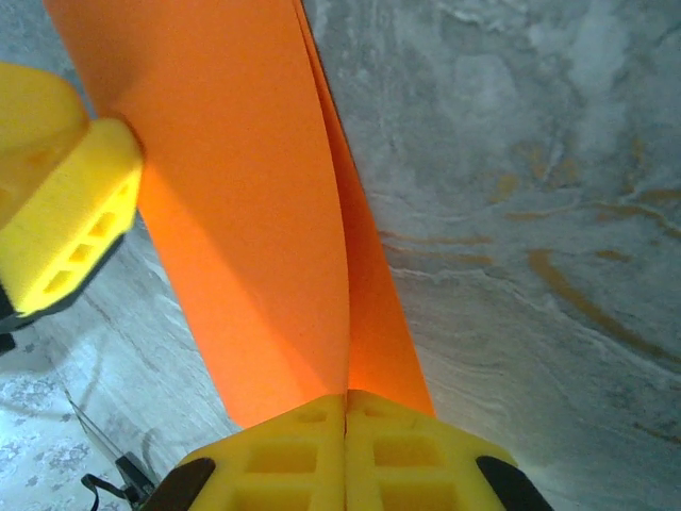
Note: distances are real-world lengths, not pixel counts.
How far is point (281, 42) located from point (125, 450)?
0.471 meters

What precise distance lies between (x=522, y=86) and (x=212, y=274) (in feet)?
0.334

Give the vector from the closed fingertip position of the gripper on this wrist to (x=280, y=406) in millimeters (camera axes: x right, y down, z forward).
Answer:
(-21, 13, 40)

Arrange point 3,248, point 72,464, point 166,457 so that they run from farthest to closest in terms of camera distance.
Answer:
point 72,464 > point 166,457 > point 3,248

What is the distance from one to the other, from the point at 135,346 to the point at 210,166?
167 millimetres

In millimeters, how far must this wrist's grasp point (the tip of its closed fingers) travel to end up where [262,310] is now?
38

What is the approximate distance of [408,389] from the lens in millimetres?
89

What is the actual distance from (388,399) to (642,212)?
0.064 meters

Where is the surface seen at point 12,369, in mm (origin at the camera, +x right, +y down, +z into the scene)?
(-421, 145, 525)

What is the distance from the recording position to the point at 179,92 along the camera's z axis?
4.00 inches

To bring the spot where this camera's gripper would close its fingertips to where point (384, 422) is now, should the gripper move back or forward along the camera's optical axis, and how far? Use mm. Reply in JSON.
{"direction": "back", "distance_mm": 18}

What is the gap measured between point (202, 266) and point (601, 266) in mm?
109

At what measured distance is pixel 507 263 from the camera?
6.4 centimetres

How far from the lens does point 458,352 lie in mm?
78

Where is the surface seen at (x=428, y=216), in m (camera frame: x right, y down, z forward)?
(0.015, -0.007, 0.071)

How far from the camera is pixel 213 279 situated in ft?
0.424

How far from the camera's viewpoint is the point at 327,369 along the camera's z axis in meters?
0.105

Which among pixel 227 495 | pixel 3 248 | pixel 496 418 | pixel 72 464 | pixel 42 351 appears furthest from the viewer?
pixel 72 464

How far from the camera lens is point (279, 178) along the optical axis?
90mm

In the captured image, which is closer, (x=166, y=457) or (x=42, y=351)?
(x=166, y=457)

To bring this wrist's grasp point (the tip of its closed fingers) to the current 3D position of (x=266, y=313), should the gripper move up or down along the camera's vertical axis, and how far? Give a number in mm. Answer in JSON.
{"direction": "up", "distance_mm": 19}

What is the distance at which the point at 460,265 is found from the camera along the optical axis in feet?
0.231

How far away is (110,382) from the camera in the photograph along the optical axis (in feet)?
1.073

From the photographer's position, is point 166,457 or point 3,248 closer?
point 3,248

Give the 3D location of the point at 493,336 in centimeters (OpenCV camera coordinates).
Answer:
(2.6, 1.4, 7.1)

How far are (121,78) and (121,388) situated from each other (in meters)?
0.260

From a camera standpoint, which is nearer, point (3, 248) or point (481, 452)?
point (481, 452)
